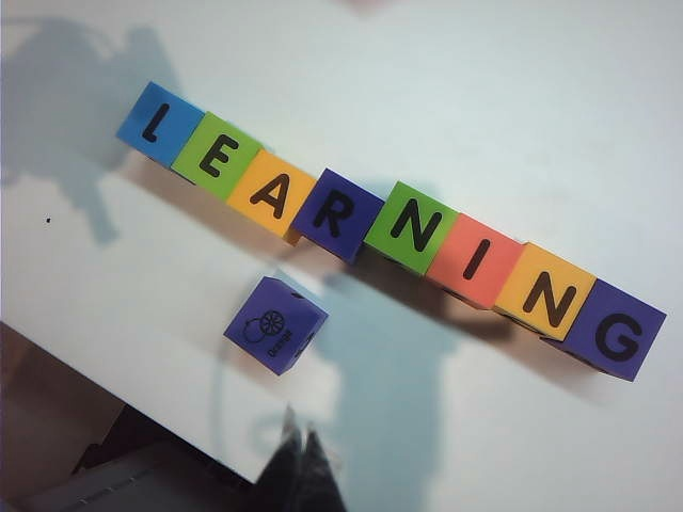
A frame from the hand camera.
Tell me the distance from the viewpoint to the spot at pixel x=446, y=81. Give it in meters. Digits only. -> 0.409
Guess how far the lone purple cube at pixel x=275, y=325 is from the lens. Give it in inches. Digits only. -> 13.7
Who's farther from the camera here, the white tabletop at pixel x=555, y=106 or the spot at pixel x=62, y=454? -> spot at pixel x=62, y=454
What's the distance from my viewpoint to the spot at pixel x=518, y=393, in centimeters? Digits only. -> 38.0
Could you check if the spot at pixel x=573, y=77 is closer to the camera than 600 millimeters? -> Yes.
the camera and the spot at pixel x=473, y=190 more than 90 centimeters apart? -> No.
